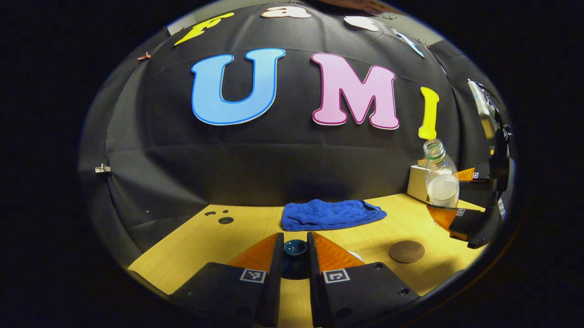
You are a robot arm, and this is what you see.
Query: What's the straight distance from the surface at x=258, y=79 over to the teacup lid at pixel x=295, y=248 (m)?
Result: 0.461 metres
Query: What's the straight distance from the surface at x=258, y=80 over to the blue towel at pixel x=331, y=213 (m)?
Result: 0.536 metres
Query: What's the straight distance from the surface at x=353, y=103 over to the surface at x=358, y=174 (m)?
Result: 0.285 metres
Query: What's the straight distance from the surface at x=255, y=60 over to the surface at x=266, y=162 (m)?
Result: 0.388 metres
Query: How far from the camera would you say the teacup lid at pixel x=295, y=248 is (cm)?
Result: 11.3 centimetres
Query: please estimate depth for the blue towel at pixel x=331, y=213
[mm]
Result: 449 millimetres
